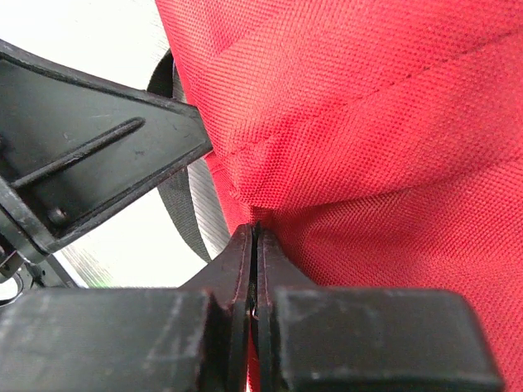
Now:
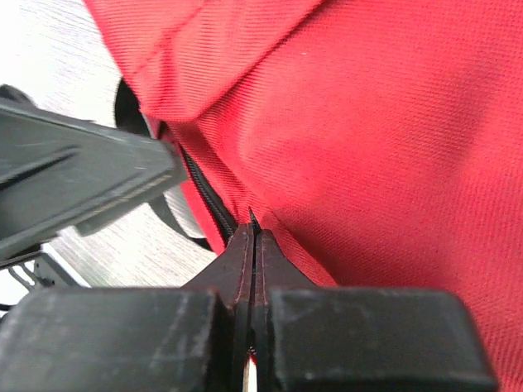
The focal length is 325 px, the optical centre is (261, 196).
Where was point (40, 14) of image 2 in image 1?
out of view
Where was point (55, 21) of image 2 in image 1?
out of view
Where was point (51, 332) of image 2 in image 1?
on the gripper
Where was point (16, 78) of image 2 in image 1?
[13, 26]
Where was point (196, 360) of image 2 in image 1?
on the gripper
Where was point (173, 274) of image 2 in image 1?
hidden
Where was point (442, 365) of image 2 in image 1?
on the gripper
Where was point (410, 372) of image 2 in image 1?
on the gripper
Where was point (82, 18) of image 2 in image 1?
out of view
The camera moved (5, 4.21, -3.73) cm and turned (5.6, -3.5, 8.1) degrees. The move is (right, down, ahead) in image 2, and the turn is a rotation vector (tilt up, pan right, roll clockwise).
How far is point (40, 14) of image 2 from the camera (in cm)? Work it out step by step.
Same point in image 1: out of view, so can't triangulate
Depth ≈ 36.2 cm
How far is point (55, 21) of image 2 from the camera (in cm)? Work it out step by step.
Same point in image 1: out of view, so can't triangulate
Depth ≈ 34.8 cm
